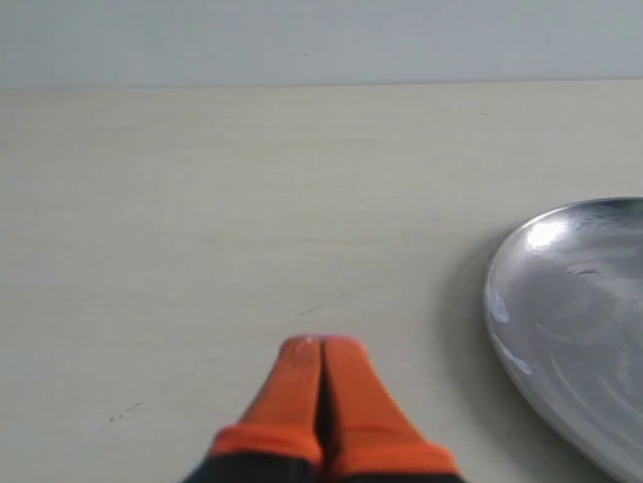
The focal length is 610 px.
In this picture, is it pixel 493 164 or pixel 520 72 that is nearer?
pixel 493 164

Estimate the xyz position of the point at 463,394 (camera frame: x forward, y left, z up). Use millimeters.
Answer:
(330, -76, -81)

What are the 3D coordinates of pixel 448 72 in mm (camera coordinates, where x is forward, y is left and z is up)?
(653, -136, 181)

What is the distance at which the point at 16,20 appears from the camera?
0.633m

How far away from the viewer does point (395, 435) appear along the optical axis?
0.084 m

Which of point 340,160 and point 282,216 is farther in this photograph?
point 340,160

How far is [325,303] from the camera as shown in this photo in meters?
0.386

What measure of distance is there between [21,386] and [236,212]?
0.627 feet

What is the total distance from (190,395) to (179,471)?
1.74 inches

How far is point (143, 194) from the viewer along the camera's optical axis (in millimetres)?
495

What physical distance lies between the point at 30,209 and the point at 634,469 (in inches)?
17.29

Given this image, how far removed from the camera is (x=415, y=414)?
1.052 ft

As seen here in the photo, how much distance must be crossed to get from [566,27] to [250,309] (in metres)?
0.457

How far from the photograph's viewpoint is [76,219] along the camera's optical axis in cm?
46.8

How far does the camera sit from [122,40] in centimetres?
64.2

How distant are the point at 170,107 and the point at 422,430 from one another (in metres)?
0.441

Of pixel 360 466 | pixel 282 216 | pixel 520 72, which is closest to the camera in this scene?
pixel 360 466

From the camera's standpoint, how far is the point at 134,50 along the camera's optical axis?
64.8 cm

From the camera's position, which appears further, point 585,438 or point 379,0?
point 379,0

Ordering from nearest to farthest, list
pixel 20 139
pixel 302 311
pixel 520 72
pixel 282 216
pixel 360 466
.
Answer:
pixel 360 466
pixel 302 311
pixel 282 216
pixel 20 139
pixel 520 72

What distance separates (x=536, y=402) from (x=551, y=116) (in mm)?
358

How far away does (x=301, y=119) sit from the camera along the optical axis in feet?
1.956

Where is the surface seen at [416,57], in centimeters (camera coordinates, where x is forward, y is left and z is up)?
(64.4, -10.1, 19.5)
